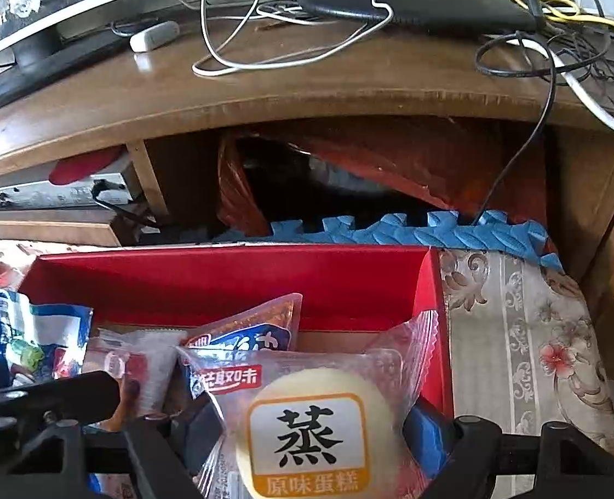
What's the camera depth reading for the point at <462, 101>?
A. 4.9 in
B. 9.1 in
C. 17.1 in
D. 32.0 in
Answer: B.
How far is the point at <494, 207> from where the picture was taken?
A. 14.0 in
B. 4.7 in
C. 8.1 in
Answer: A.
Tell me the distance between the camera and the point at <96, 50>.
A. 37.4 in
B. 17.3 in
Answer: B.
the point at <322, 42> or the point at <405, 81> nearer to camera
A. the point at <322, 42>
B. the point at <405, 81>
Answer: B.
Estimate depth: the point at <142, 372>.
A. 8.8 in
B. 5.1 in
Answer: A.
camera to the point at <609, 315> distance pls
A. 5.2 in
B. 10.8 in
C. 2.5 in
D. 1.2 in
Answer: B.
The point at <142, 372> and the point at <609, 315>: distance?
A. 37.1 in
B. 14.3 in
C. 23.0 in
D. 8.9 in
Answer: B.
